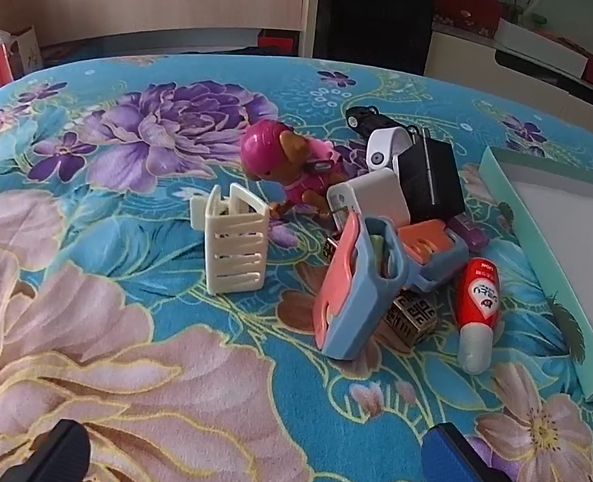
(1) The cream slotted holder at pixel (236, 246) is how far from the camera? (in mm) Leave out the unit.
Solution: 193
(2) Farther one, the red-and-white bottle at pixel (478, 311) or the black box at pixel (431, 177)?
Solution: black box
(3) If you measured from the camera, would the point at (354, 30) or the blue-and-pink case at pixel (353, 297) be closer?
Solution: blue-and-pink case at pixel (353, 297)
